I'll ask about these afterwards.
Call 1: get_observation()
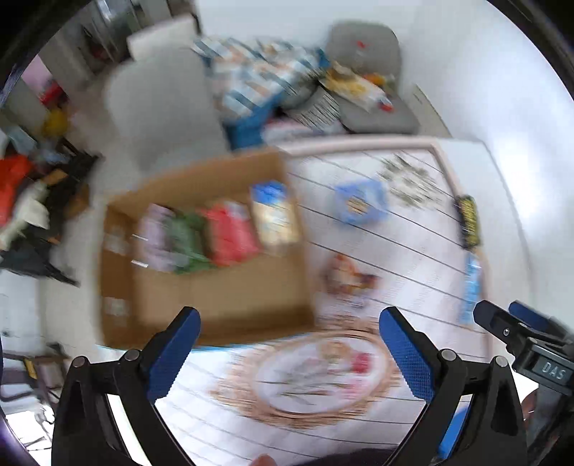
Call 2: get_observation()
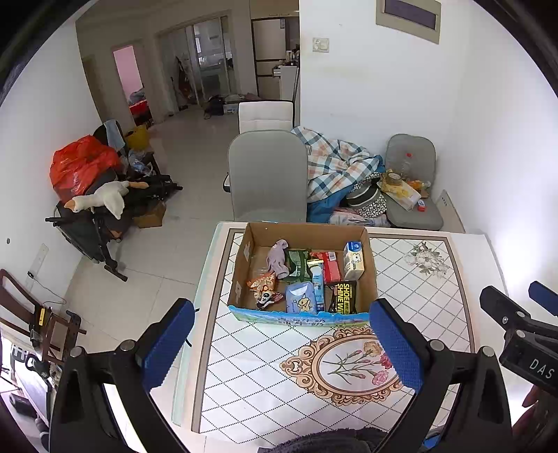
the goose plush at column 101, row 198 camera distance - 108.7 cm.
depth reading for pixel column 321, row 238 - 59.9 cm.
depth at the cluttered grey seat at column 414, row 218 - 107.3 cm.
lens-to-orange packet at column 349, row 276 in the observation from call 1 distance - 31.2 cm.
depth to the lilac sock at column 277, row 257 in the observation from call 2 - 57.5 cm.
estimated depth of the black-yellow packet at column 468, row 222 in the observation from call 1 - 36.0 cm.
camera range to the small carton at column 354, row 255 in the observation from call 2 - 53.9 cm.
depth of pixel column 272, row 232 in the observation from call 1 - 29.6 cm.
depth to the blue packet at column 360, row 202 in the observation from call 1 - 35.4 cm.
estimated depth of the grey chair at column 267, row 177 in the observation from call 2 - 99.0 cm.
